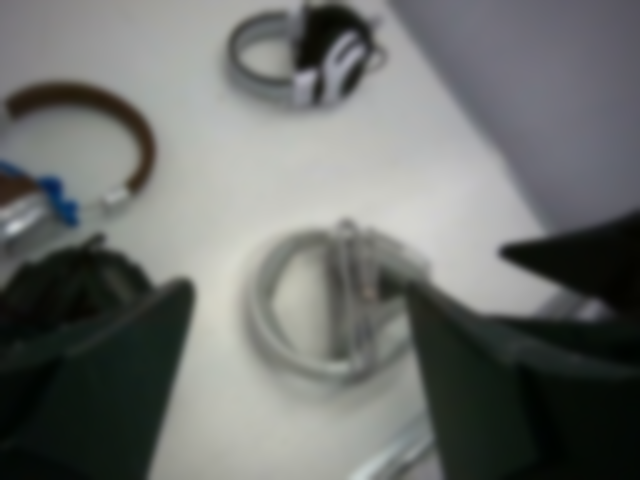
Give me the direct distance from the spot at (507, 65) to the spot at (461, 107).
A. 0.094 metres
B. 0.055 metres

A

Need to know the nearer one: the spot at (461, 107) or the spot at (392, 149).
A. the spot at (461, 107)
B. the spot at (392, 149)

B

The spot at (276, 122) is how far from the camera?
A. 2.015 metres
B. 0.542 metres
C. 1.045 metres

B

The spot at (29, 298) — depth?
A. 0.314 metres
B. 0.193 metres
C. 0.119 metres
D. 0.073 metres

A

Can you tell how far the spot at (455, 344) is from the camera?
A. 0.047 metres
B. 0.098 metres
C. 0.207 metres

B

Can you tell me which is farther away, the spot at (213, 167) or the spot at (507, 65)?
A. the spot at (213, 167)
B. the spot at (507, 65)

B

